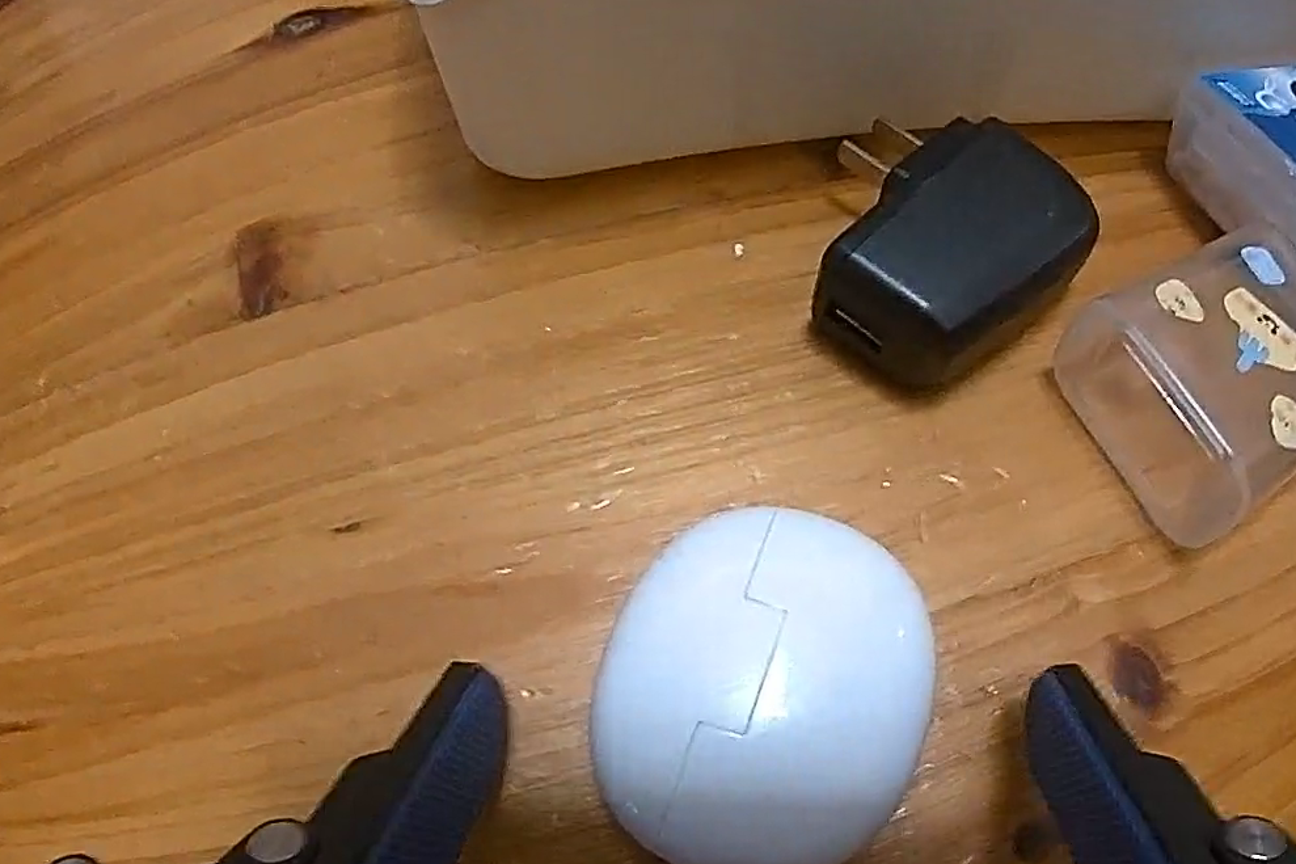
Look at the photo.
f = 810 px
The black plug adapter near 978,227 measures three centimetres across.
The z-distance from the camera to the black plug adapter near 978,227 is fourteen centimetres.
